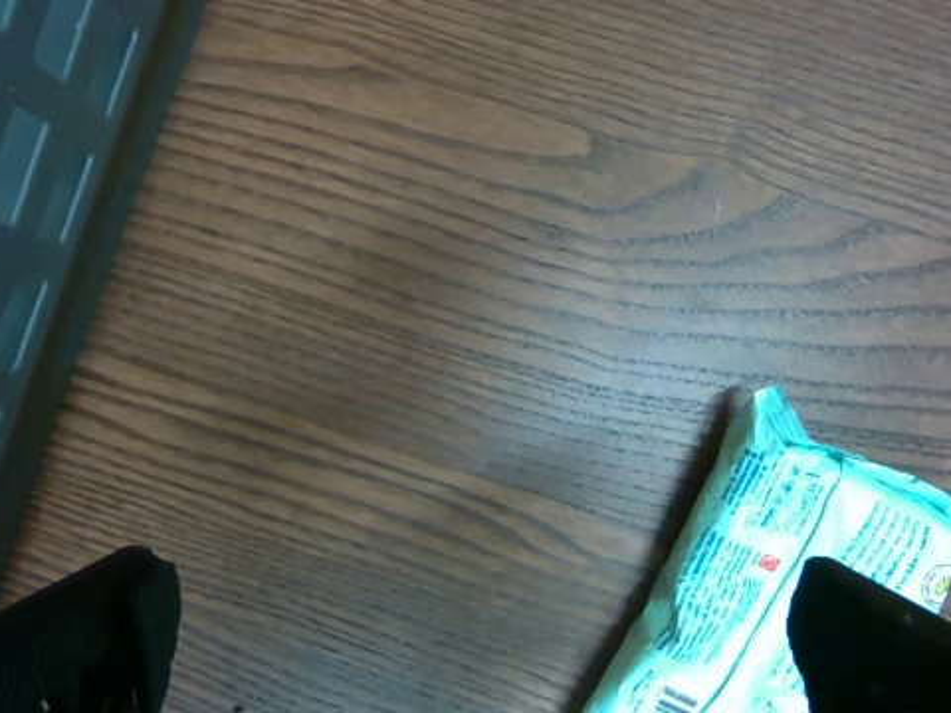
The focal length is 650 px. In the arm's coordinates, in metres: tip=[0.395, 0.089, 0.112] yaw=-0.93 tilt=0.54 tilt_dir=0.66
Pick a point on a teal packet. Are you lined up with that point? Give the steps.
Teal packet: pixel (799, 502)
Spot straight below the gripper: (479, 489)
Offset right in the image ≈ 0.091 m
Offset up in the image ≈ 0.000 m
Image right, in the arm's axes = (cos(yaw), sin(yaw)) = (cos(-0.93), sin(-0.93)) = (0.598, -0.802)
Image up, in the arm's axes = (-sin(yaw), cos(yaw)) = (0.802, 0.598)
Move = offset right * image right + offset up * image up = 0.091 * (0.598, -0.802) + 0.000 * (0.802, 0.598) = (0.054, -0.073) m
Target = tip + move = (0.395, 0.089) + (0.054, -0.073) = (0.449, 0.016) m
Length of the move = sqrt(0.054^2 + (-0.073)^2) = 0.091 m
Lined up (within 0.02 m)? 0.091 >= 0.02, so no
